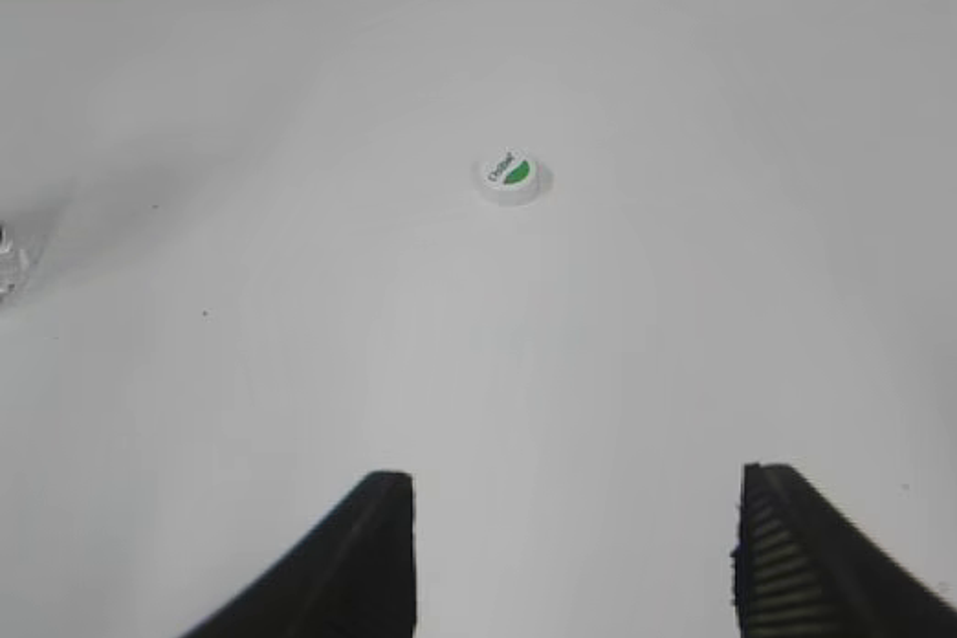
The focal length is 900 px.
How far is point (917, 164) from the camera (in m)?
0.511
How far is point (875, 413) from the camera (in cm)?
41.1
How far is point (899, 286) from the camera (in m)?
0.457
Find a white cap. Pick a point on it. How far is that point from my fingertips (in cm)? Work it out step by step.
Where the fingertips would meet: at (582, 536), depth ≈ 12.1 cm
White cap: at (506, 178), depth ≈ 47.1 cm
Forward = object depth − fingertip depth = 47.1 − 12.1 = 35.0 cm
Right of the fingertips ≈ -4.3 cm
Down from the fingertips ≈ -11.4 cm
Straight-line distance = √(forward² + right² + down²) = √(35.0² + (-4.3)² + (-11.4)²) = 37.1 cm
